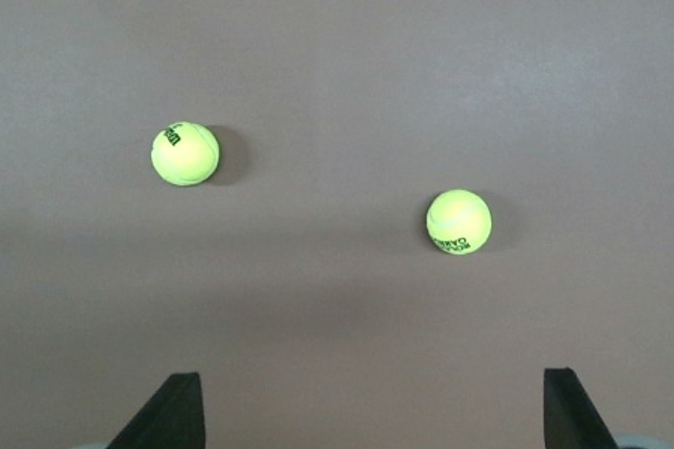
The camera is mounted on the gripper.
Can the hand, opened 3 cm, get around the yellow-green tennis ball near (x=184, y=148)? Return a boolean. false
How far away does the yellow-green tennis ball near (x=184, y=148) sit from the point where this was shot? Tell me briefly. About 59.1 cm.
